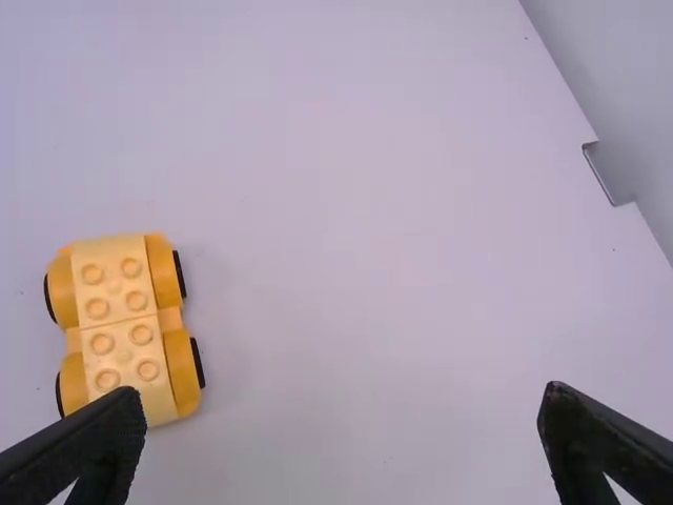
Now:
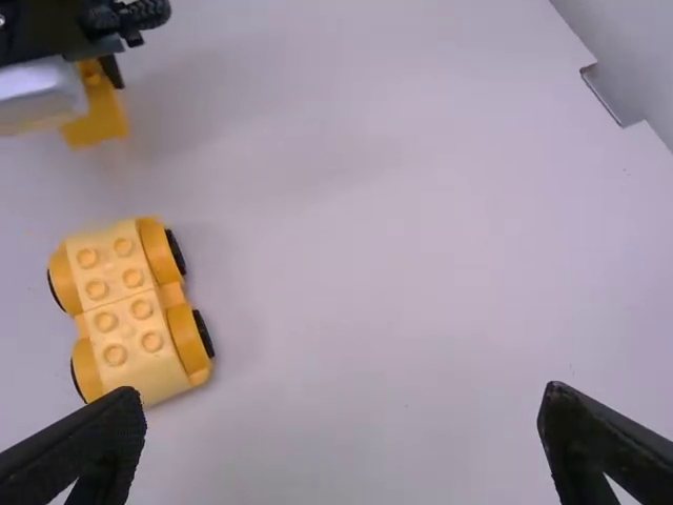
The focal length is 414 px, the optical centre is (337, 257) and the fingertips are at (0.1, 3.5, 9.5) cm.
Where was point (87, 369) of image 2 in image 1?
[75, 387]
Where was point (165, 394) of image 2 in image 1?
[154, 422]
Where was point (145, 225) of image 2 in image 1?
[153, 244]
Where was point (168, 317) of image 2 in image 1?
[165, 343]
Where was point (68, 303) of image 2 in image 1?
[62, 315]
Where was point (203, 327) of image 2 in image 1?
[198, 357]
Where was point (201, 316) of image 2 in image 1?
[197, 344]
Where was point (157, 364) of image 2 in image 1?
[149, 392]
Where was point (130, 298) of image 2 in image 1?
[130, 321]
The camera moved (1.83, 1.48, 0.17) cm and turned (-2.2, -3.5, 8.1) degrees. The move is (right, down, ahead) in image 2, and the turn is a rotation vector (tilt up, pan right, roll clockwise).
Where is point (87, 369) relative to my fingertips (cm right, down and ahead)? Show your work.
Match in image 1: (75, 387)
Lens distortion: small
Corrected for the turn = (75, 387) rotated by (2.2, 3.5, -8.1) degrees = (131, 398)
Shift in x = 131 - 87 = 44 px
Pixels from centre = 131 - 337 = -206 px
Depth = (focal length · move right - pixels from centre · move ahead) / shift = (414 · 1.83 - (-206) · 0.17) / 44 = (757.62 - (-35.02)) / 44 = 792.64 / 44 = 18.0 cm
Right of the camera = (x - centre x) · depth / focal length = (87 - 337) · 18.0 / 414 = -10.9 cm
Down from the camera = (y - centre y) · depth / focal length = (369 - 257) · 18.0 / 414 = 4.9 cm
From the fingertips = (right, down, depth) - fingertips = (-10.9, 4.9, 18.0) - (0.1, 3.5, 9.5) = (-11.0, 1.4, 8.5) cm
Between the fingers? no
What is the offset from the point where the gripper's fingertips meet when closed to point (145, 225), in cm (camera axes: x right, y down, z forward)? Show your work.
Match in image 1: (153, 244)
Lens distortion: small
Corrected for the turn = (153, 244) rotated by (2.2, 3.5, -8.1) degrees = (181, 252)
Shift in x = 181 - 145 = 36 px
Pixels from centre = 181 - 337 = -156 px
Depth = (focal length · move right - pixels from centre · move ahead) / shift = (414 · 1.83 - (-156) · 0.17) / 36 = (757.62 - (-26.52)) / 36 = 784.14 / 36 = 21.8 cm
Right of the camera = (x - centre x) · depth / focal length = (145 - 337) · 21.8 / 414 = -10.1 cm
Down from the camera = (y - centre y) · depth / focal length = (225 - 257) · 21.8 / 414 = -1.7 cm
From the fingertips = (right, down, depth) - fingertips = (-10.1, -1.7, 21.8) - (0.1, 3.5, 9.5) = (-10.2, -5.2, 12.3) cm
Between the fingers? no
